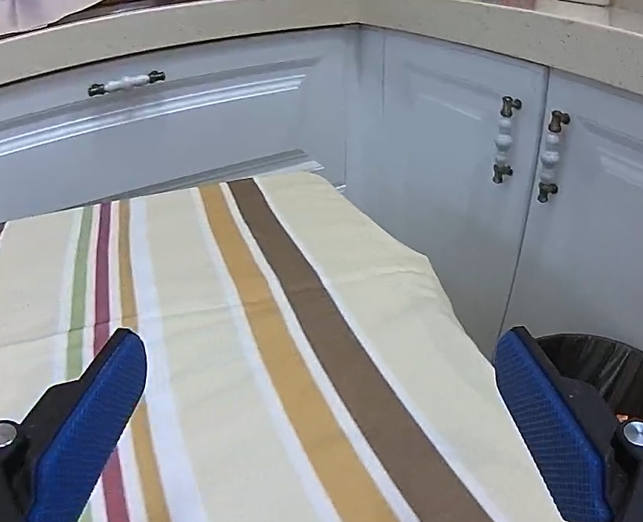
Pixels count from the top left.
- What's the depth of pixel x=230, y=132 in this frame?
- 30.3in.
- Pixel x=521, y=302: more than 10in from the lens or not? Return a boolean.
- True
- I want to know how far pixel x=593, y=346 is from the camera.
- 20.7in.
- For this image, determine the depth of pixel x=394, y=468.
- 9.0in.
- Pixel x=637, y=400 nearer to the lens than pixel x=527, y=300? Return a boolean.
- True
- What's the spatial distance between pixel x=394, y=468 and pixel x=593, y=346?
- 16.6in.
